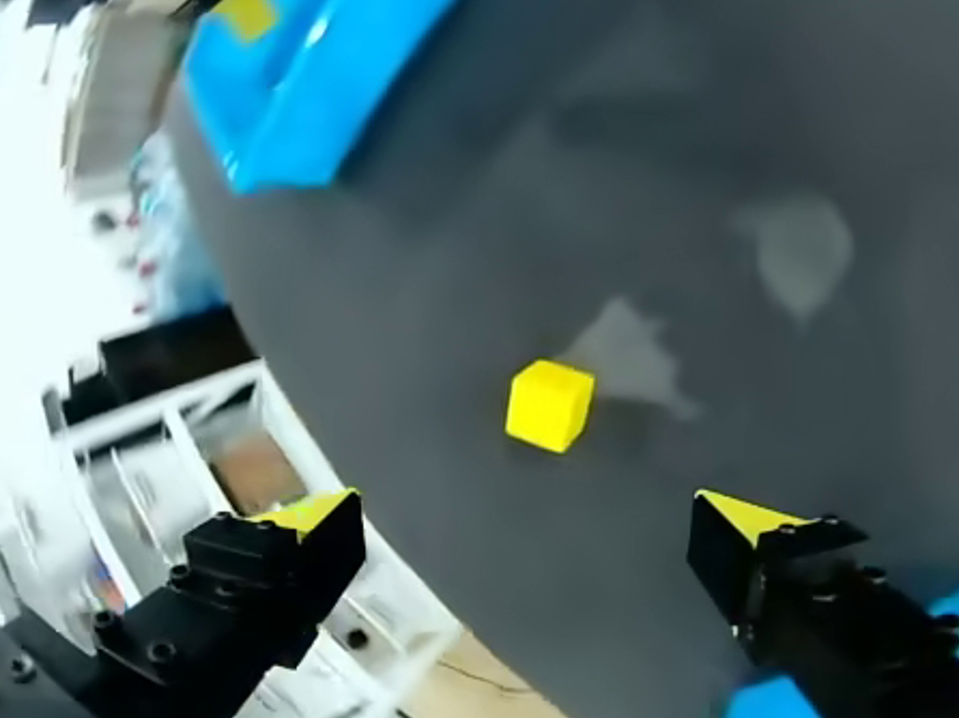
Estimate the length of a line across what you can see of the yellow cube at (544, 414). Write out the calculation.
Physical size: about 4.0 cm
Endpoints: (535, 445), (560, 365)
Size in pixels = sqrt((560 - 535)^2 + (445 - 365)^2) = 84 px
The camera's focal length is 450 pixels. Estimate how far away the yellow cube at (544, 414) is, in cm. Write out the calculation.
Distance = focal length * physical size / size in pixels = 450 * 4.0 / 84 = 21.4 cm
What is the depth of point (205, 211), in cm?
37.2
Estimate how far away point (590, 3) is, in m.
0.176
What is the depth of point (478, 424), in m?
0.260
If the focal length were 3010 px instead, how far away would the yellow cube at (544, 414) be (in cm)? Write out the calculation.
Distance = focal length * physical size / size in pixels = 3010 * 4.0 / 84 = 143.3 cm
